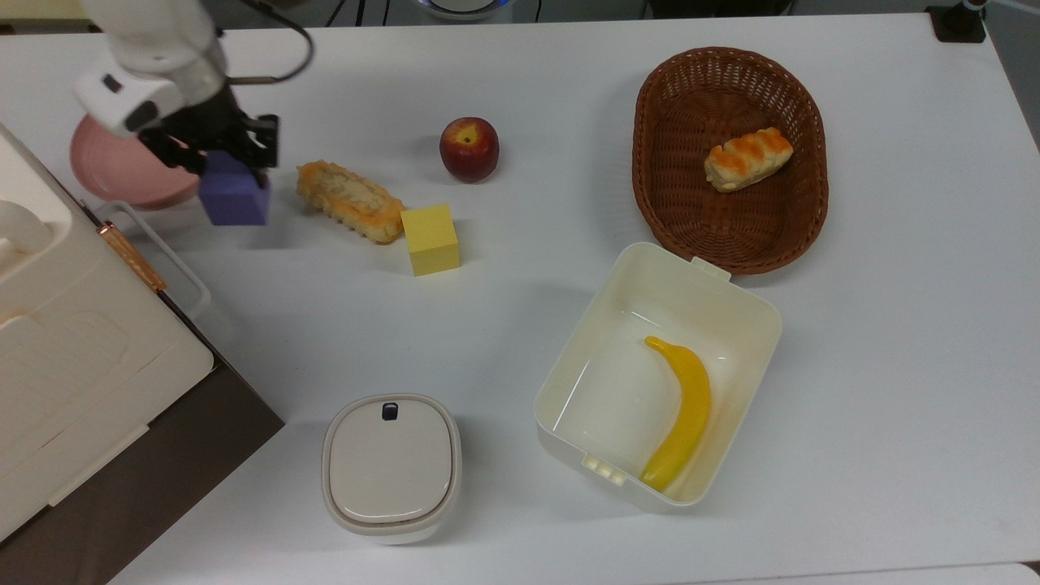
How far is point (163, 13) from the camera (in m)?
0.56
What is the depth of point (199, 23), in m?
0.61
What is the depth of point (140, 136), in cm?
72.9
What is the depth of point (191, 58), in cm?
61.3
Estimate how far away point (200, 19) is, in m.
0.61
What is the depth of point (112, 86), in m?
0.61
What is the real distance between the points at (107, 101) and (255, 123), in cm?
15.0
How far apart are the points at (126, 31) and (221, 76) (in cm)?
10.2
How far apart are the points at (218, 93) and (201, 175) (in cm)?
15.4
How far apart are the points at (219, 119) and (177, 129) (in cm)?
3.9
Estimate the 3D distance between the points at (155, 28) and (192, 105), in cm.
10.5
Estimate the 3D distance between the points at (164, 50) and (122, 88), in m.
0.06
